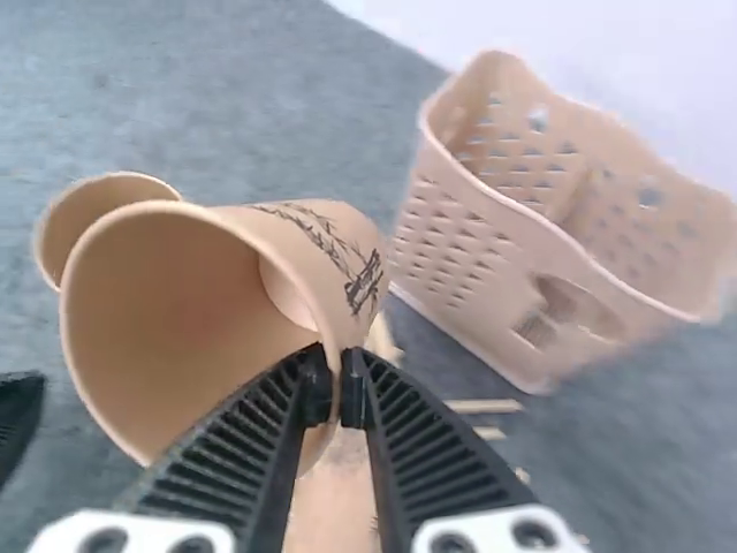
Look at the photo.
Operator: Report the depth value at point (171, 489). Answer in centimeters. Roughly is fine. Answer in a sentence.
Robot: Seen from the camera, point (171, 489) lies at a depth of 9 centimeters.
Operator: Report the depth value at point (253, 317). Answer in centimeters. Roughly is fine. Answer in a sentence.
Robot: Seen from the camera, point (253, 317) lies at a depth of 20 centimeters.
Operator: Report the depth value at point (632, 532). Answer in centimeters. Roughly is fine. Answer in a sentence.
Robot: Seen from the camera, point (632, 532) lies at a depth of 32 centimeters.
